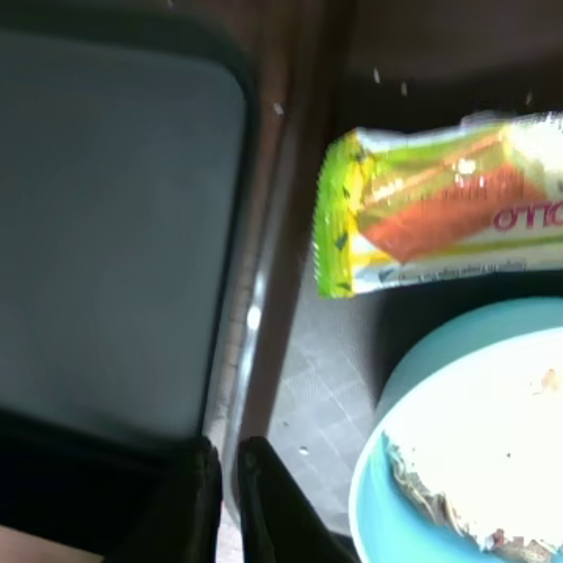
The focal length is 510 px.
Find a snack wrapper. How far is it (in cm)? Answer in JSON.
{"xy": [555, 190], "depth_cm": 14.4}
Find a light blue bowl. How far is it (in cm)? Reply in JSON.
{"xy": [396, 537], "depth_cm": 17.4}
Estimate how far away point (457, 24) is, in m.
0.141
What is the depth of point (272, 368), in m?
0.191
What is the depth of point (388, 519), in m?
0.174
